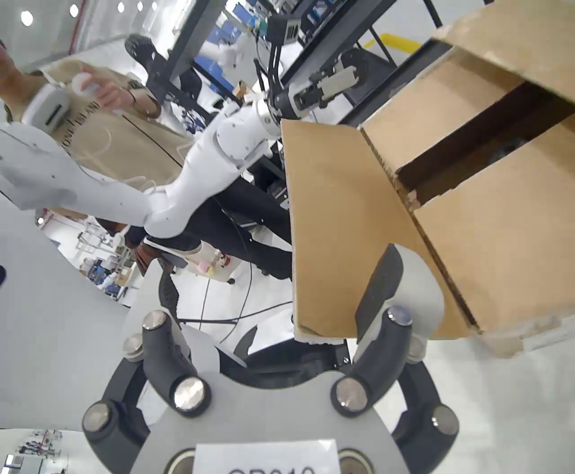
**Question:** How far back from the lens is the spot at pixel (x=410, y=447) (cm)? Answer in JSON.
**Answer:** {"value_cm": 5.8}

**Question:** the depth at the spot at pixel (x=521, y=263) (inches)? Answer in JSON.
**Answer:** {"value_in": 5.2}

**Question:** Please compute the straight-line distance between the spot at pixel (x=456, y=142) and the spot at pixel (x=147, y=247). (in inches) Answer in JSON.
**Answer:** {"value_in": 48.0}

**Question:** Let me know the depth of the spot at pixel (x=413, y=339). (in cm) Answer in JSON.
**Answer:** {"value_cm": 7.7}

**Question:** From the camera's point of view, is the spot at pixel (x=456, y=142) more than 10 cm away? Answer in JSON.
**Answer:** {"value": true}

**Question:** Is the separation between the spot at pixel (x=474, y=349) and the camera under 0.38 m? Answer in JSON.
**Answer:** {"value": true}

